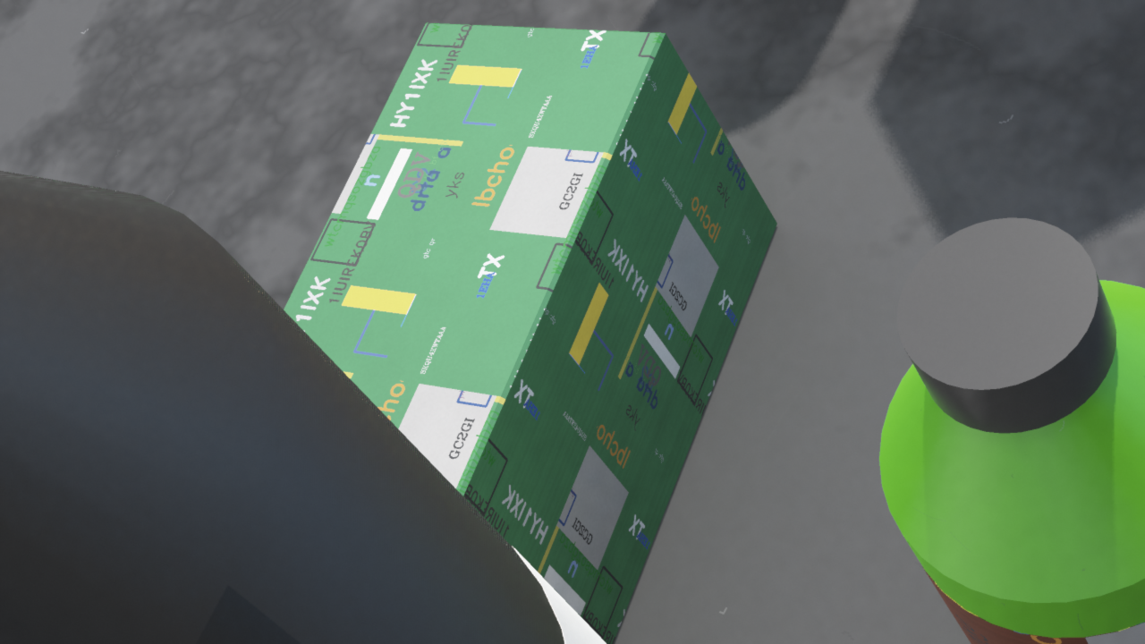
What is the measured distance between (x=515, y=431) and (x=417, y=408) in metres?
0.02

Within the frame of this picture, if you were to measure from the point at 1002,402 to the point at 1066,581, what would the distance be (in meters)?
0.04

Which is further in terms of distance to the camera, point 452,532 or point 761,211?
point 761,211

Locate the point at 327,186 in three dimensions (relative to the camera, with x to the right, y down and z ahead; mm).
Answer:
(-69, -38, 574)

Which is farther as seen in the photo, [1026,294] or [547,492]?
[547,492]

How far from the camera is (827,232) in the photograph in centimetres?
49.2

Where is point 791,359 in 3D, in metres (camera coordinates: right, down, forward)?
(0.051, 0.009, 0.477)

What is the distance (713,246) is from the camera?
0.47 metres

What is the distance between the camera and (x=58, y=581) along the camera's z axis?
0.19 meters

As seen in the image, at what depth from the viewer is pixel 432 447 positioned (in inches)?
16.04

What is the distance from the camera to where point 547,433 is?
422 millimetres

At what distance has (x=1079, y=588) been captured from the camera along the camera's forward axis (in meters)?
0.32

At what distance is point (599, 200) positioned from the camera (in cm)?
42.9

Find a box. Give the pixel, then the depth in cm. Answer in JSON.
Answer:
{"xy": [543, 284], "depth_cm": 41.8}

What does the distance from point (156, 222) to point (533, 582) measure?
0.08m

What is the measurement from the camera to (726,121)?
525 millimetres

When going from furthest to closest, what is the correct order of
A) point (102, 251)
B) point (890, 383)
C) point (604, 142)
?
1. point (890, 383)
2. point (604, 142)
3. point (102, 251)

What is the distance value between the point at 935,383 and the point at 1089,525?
3.5 centimetres
